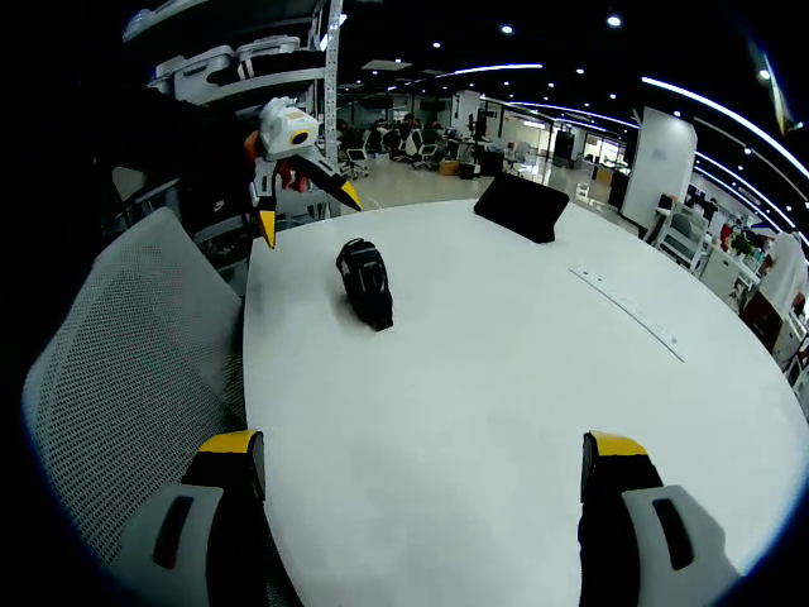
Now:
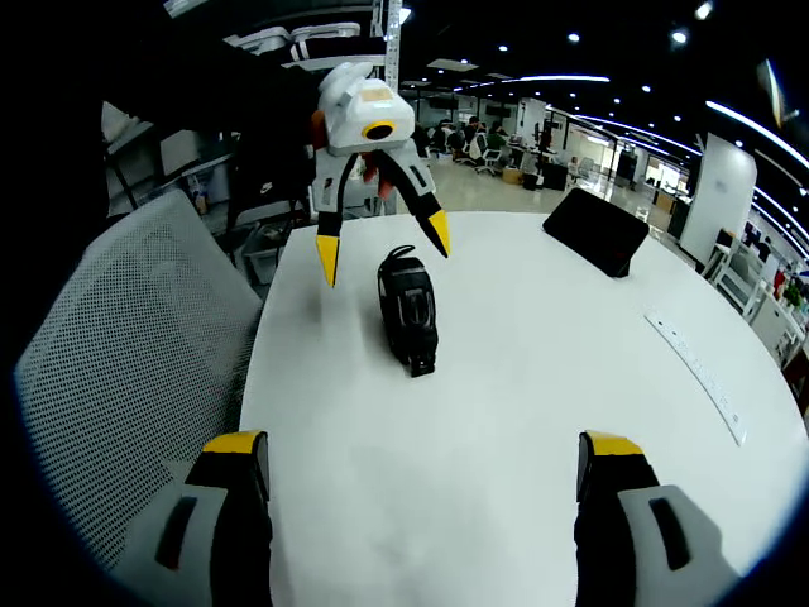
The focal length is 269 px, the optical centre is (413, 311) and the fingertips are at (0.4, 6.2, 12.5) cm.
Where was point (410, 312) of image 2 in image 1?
[369, 279]
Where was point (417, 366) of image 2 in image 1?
[379, 321]
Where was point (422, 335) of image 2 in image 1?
[380, 297]
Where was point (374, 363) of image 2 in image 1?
[344, 328]
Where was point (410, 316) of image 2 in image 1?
[369, 282]
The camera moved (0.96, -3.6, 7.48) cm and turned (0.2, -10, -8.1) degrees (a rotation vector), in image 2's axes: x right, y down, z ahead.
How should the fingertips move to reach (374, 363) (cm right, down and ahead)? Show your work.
Match in image 1: (344, 328)
Lens distortion: small
With the camera's turn undone = (344, 328) rotated by (-0.2, 10, 8.1) degrees = (391, 322)
Parallax in y = 322 - 363 = -41 px
Pixels from centre = 322 - 311 = 11 px
Depth = (focal length * move down - pixels from centre * move ahead) / parallax = (269 * (-3.6) - 11 * 7.48) / (-41) = (-968.4 - 82.28) / (-41) = -1050.68 / (-41) = 25.6 cm
Right of the camera: about -3.8 cm
Down from the camera: about 5.1 cm
From the fingertips = (right, down, depth) - fingertips = (-3.8, 5.1, 25.6) - (0.4, 6.2, 12.5) = (-4.2, -1.1, 13.1) cm
Between the fingers? no
